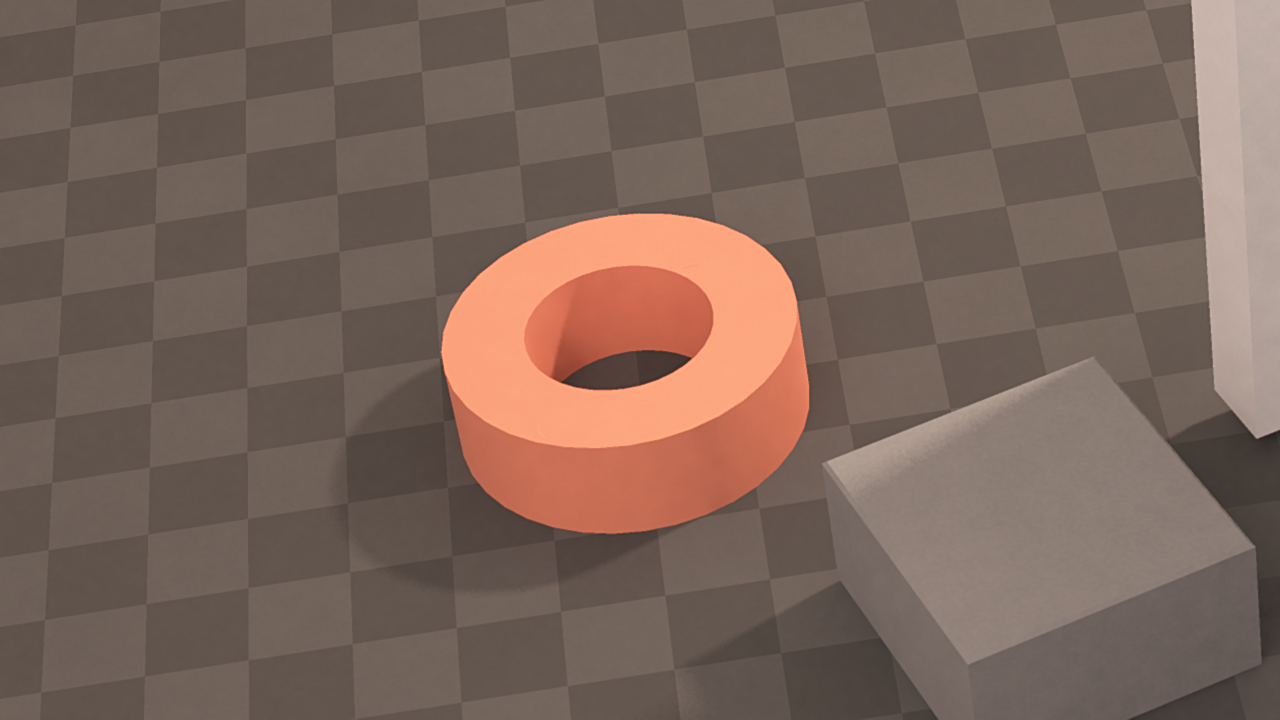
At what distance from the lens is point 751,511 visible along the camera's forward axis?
2.150 ft

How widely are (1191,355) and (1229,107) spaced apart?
0.07 m

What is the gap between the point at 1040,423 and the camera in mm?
623

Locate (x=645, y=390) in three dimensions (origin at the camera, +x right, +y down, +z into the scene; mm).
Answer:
(1, 5, 653)

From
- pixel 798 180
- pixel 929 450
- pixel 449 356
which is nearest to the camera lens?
pixel 929 450

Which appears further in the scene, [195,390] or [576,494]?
[195,390]

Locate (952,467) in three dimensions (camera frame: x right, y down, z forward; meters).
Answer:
(0.048, 0.017, 0.618)

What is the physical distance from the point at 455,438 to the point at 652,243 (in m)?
0.05

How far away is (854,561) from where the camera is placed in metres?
0.63

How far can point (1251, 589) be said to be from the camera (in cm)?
60.2

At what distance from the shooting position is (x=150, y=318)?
28.18 inches

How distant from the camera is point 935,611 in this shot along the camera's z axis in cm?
59.5

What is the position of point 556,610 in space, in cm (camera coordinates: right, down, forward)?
(-1.3, 4.0, 64.4)

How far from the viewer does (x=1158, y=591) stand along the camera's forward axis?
1.948ft

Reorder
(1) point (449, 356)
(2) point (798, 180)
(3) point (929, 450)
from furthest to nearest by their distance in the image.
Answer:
(2) point (798, 180) → (1) point (449, 356) → (3) point (929, 450)

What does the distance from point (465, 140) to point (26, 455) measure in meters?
0.11

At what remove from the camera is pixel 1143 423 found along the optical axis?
62.0 centimetres

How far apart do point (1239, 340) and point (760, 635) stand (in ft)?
0.29

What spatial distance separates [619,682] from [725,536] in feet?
0.12

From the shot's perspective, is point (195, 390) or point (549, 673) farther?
point (195, 390)

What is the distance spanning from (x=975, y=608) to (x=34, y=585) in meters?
0.17

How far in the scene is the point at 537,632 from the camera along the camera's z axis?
0.64 meters
